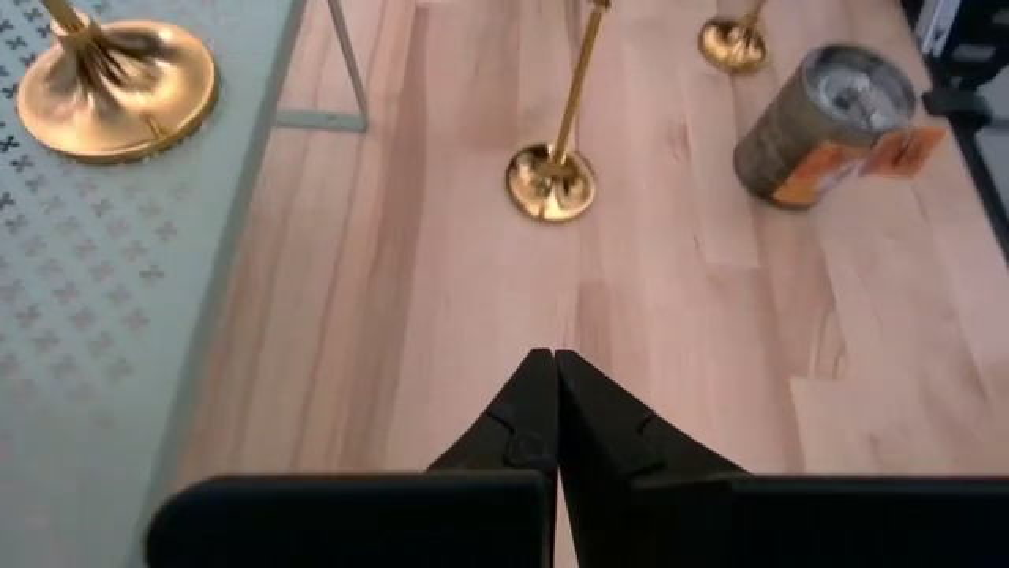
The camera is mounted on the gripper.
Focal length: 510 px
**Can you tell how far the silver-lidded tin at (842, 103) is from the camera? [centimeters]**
Roughly 31.8 centimeters.

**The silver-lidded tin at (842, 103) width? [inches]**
Roughly 2.7 inches.

